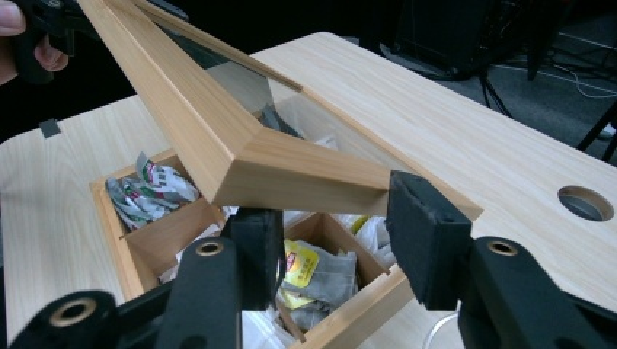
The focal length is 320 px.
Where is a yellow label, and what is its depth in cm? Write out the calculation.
Location: (303, 258)
Endpoints: (301, 246), (301, 287)
Apparent size = 287 − 246 = 41 px
True size ≈ 2.9 cm
Depth = focal length × true size / apparent size = 320 × 2.9 / 41 = 22.6 cm
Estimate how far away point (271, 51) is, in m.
0.615
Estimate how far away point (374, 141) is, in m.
0.298
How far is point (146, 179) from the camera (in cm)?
26.9
